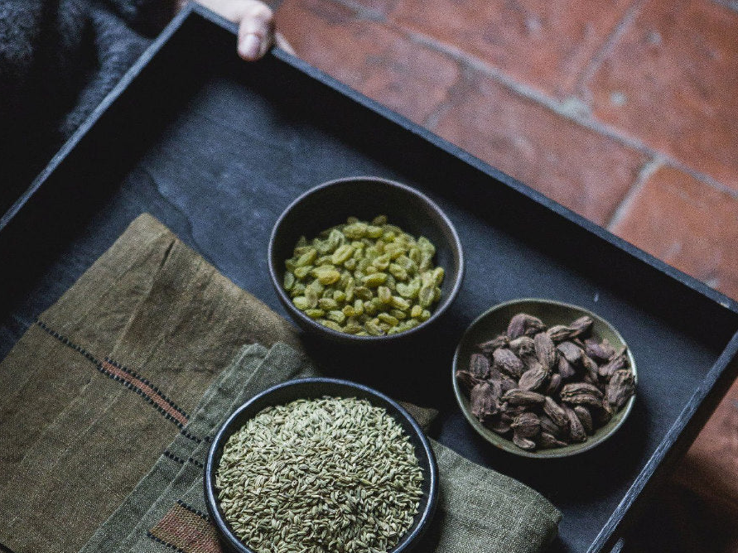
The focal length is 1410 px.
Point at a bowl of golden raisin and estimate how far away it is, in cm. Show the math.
Pixel: (364, 259)
Opposite edges: (269, 254), (462, 266)
Span in pixels = √((462 − 269)² + (266 − 254)²) = 193 px
Actual span ≈ 11.1 cm
Distance from the camera = focal length × actual span ÷ span in pixels = 1410 × 11.1 ÷ 193 = 81.1 cm
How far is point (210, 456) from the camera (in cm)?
76.1
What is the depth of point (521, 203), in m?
0.823
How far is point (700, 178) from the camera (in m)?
1.065
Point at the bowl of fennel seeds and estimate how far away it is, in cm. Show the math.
Pixel: (322, 491)
Opposite edges: (209, 451), (429, 525)
Span in pixels = √((429 − 209)² + (525 − 451)²) = 232 px
Actual span ≈ 12.5 cm
Distance from the camera = focal length × actual span ÷ span in pixels = 1410 × 12.5 ÷ 232 = 76.0 cm
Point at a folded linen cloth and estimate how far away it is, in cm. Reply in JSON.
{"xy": [90, 398], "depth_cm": 79.1}
